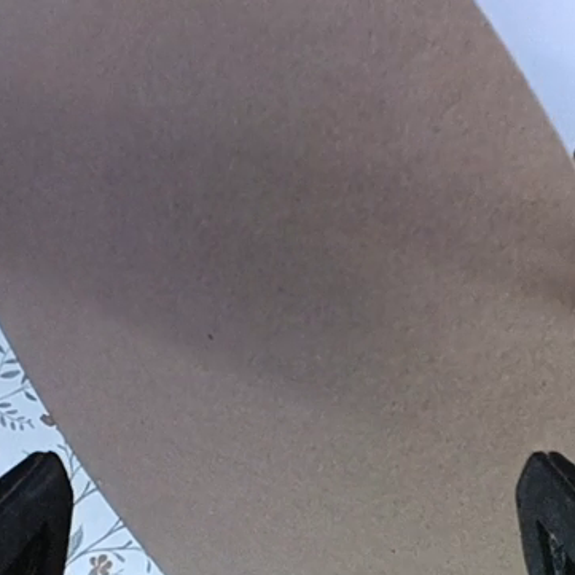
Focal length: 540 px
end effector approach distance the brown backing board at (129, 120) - 123 mm
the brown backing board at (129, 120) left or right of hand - Left
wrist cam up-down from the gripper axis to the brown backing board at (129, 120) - 37 mm up
